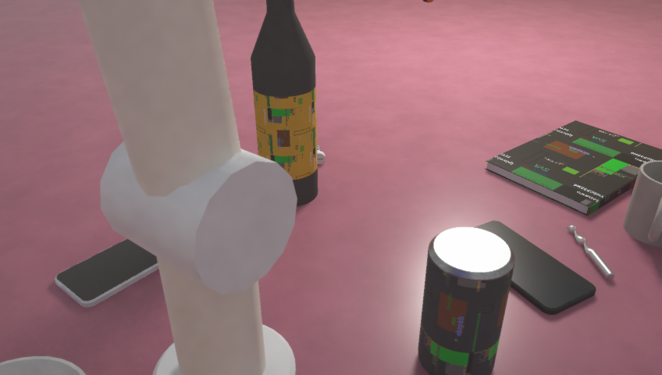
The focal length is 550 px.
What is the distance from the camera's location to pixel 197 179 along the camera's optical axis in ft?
1.032

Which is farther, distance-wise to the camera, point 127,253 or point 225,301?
point 127,253

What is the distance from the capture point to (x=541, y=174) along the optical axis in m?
0.754

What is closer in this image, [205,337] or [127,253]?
[205,337]

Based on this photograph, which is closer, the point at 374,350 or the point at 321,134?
the point at 374,350

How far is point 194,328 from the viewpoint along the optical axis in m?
0.374

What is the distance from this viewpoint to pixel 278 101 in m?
0.638

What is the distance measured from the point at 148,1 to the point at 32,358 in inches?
13.32

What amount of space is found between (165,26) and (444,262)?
0.850ft

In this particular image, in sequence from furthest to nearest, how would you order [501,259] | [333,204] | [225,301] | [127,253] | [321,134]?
1. [321,134]
2. [333,204]
3. [127,253]
4. [501,259]
5. [225,301]

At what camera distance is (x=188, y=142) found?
11.87 inches

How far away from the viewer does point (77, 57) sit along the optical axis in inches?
50.50

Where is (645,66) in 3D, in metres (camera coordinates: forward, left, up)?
(1.198, -0.685, 0.262)

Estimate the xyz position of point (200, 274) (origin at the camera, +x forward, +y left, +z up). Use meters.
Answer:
(0.315, 0.075, -0.050)

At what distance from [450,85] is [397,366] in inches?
29.09

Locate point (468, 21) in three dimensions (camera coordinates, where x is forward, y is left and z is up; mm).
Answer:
(1558, -387, 469)

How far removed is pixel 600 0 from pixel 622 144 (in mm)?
1186

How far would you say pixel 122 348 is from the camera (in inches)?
19.79

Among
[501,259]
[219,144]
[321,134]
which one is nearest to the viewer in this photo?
[219,144]

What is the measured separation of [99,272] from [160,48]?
38.8 cm

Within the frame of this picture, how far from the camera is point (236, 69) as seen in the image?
1.196 m

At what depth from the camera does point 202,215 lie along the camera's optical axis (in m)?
0.302

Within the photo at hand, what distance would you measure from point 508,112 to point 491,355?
24.41 inches
